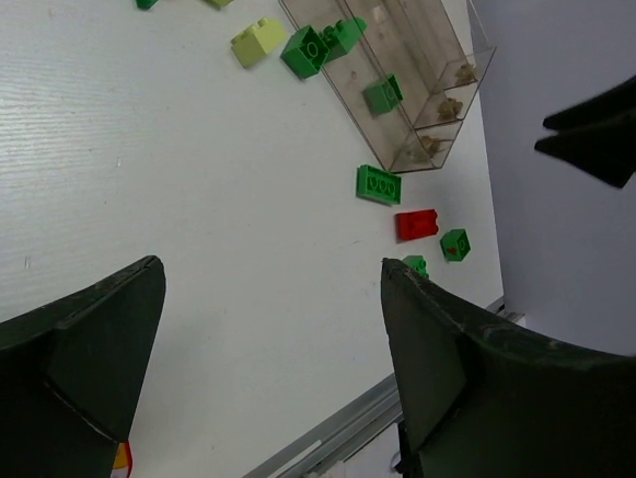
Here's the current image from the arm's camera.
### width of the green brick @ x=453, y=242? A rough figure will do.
Around 39 millimetres.

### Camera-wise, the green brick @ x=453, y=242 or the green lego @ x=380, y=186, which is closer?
The green lego.

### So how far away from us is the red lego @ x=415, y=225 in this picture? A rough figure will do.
Around 490 millimetres.

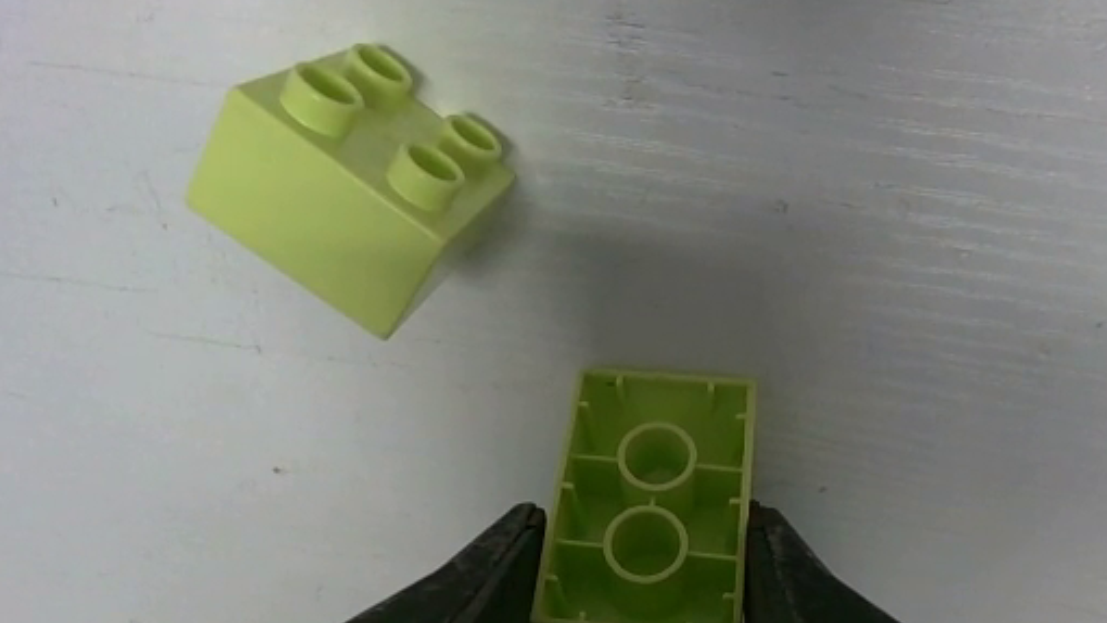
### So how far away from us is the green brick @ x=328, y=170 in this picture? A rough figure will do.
Around 108 millimetres.

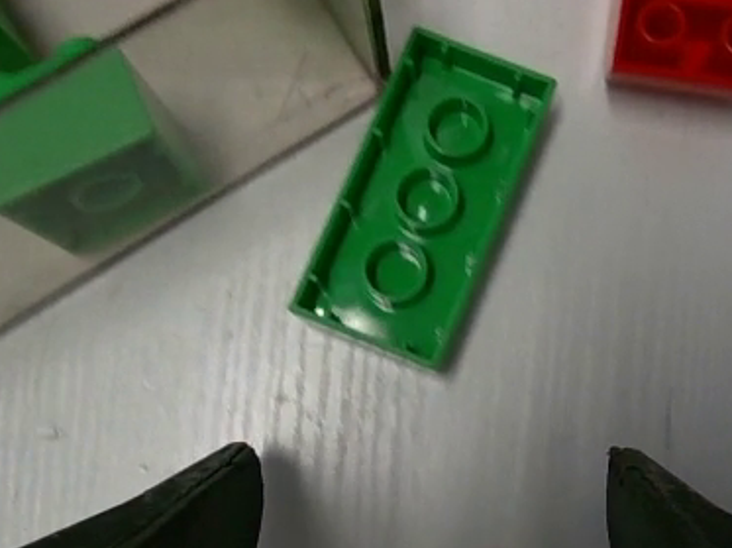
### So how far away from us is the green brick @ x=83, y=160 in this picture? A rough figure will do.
Around 127 millimetres.

